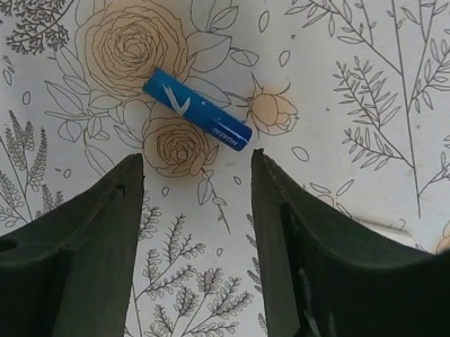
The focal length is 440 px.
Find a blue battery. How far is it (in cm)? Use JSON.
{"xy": [161, 87], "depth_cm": 16.0}
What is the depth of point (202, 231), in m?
0.188
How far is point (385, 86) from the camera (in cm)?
16.4
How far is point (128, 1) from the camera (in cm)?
15.5
